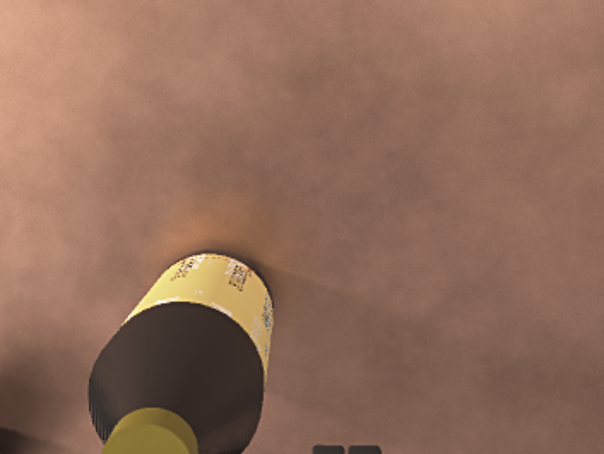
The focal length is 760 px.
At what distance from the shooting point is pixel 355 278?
428 millimetres

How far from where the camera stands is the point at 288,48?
40.7 centimetres

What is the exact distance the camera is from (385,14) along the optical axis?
405 mm

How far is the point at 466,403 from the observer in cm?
44.0

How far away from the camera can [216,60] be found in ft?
1.340

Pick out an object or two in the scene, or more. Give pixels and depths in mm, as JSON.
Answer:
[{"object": "bottle", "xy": [182, 379], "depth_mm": 270}]
